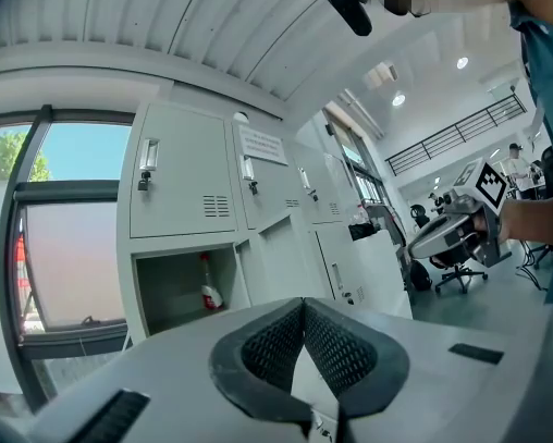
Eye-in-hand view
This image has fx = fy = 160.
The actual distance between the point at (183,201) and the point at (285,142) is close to 565mm.
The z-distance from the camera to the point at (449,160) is 3630mm.
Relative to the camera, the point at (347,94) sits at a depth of 3826mm.
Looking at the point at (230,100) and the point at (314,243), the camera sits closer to the point at (314,243).
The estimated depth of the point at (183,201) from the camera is 402mm.
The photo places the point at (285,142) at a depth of 758mm.
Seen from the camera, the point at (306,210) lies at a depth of 675mm.
